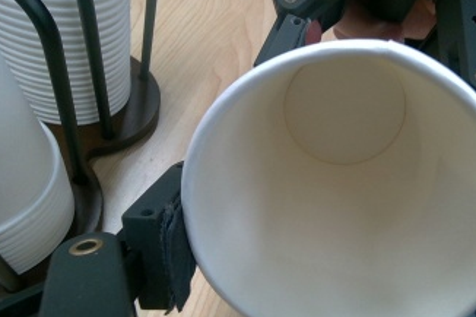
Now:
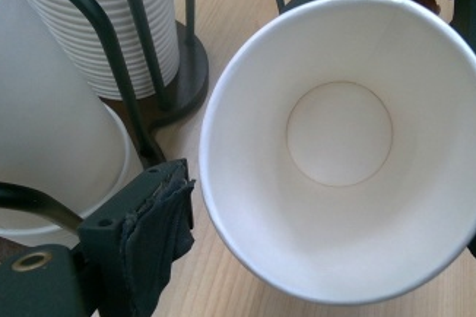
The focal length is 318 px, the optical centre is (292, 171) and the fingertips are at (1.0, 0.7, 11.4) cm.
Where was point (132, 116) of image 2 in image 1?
[69, 141]
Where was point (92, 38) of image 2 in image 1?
[37, 54]
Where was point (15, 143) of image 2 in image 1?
out of view
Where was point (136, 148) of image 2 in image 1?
[68, 174]
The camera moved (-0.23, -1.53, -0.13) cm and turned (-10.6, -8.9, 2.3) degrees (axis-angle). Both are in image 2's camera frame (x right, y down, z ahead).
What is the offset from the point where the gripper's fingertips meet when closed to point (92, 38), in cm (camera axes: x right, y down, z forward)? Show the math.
In image 1: (37, 54)
Lens distortion: small
Corrected for the turn = (37, 54) rotated by (10.6, 8.9, -2.3) degrees = (88, 8)
Shift in y = 8 - 38 = -30 px
Pixels from centre = 8 - 171 = -163 px
Depth = (focal length * move down - pixels from centre * move ahead) / shift = (318 * (-1.53) - (-163) * (-0.13)) / (-30) = (-486.54 - 21.19) / (-30) = -507.73 / (-30) = 16.9 cm
Right of the camera = (x - centre x) * depth / focal length = (92 - 292) * 16.9 / 318 = -10.6 cm
Down from the camera = (y - centre y) * depth / focal length = (38 - 171) * 16.9 / 318 = -7.1 cm
From the fingertips = (right, down, depth) - fingertips = (-10.6, -7.1, 16.9) - (1.0, 0.7, 11.4) = (-11.6, -7.8, 5.5) cm
Between the fingers? no
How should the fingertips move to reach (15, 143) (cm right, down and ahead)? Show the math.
In image 1: out of view, so can't triangulate
Depth by eye ~ 9.7 cm
Right of the camera = (x - centre x) * depth / focal length = (15 - 292) * 9.7 / 318 = -8.4 cm
Down from the camera = (y - centre y) * depth / focal length = (143 - 171) * 9.7 / 318 = -0.9 cm
From the fingertips = (right, down, depth) - fingertips = (-8.4, -0.9, 9.7) - (1.0, 0.7, 11.4) = (-9.4, -1.6, -1.7) cm
Between the fingers? no
